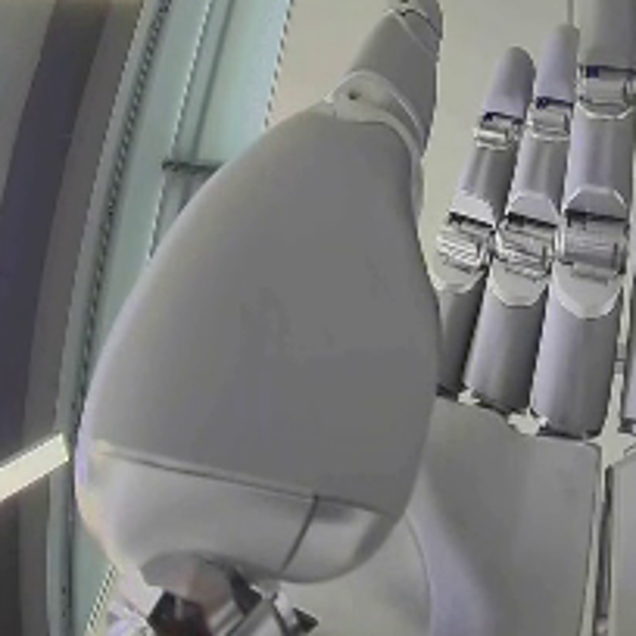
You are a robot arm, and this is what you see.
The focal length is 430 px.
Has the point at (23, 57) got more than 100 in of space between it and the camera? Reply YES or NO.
NO
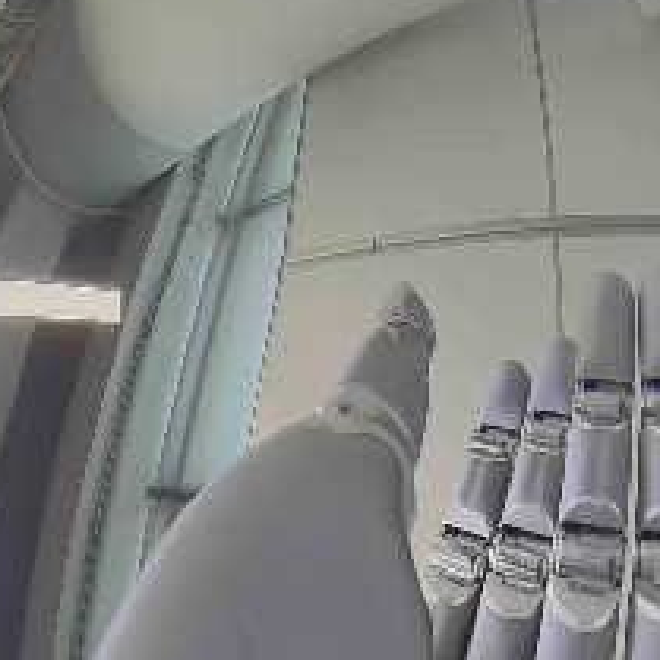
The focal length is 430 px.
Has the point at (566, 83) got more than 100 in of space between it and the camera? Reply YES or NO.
NO
